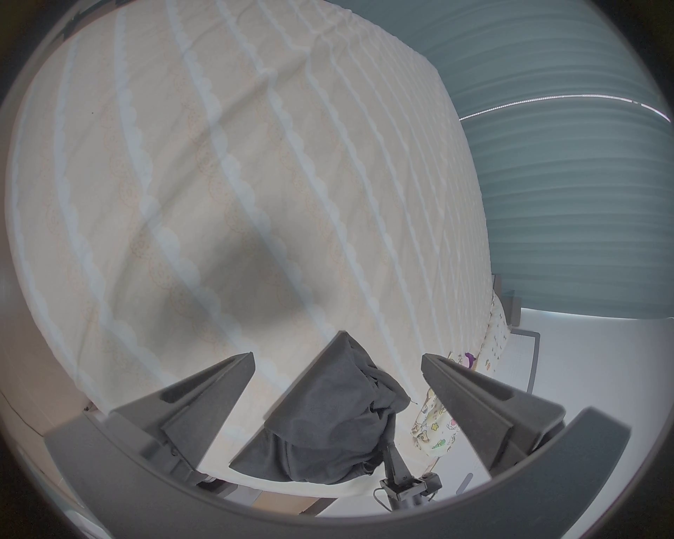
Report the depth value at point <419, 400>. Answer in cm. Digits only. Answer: 40.0
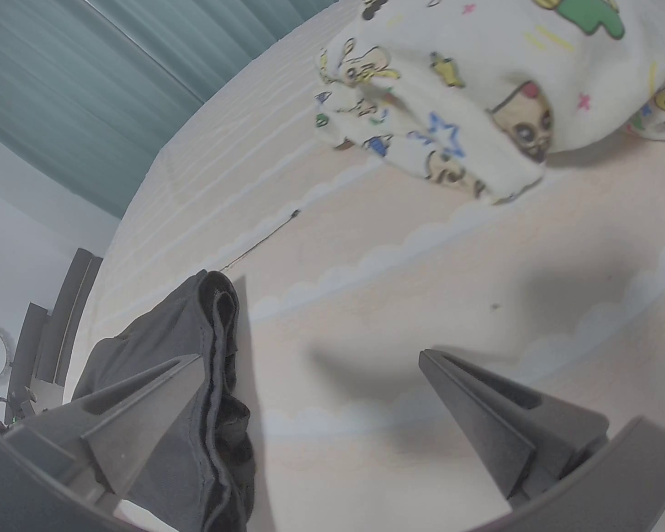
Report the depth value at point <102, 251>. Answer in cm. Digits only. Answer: 160.9
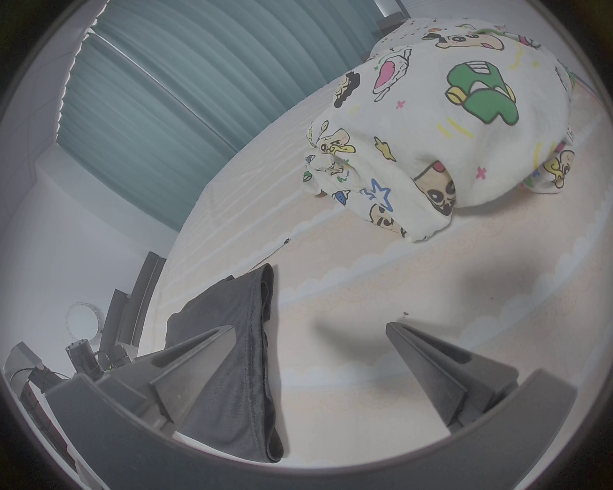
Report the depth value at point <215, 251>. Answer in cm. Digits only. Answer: 34.1
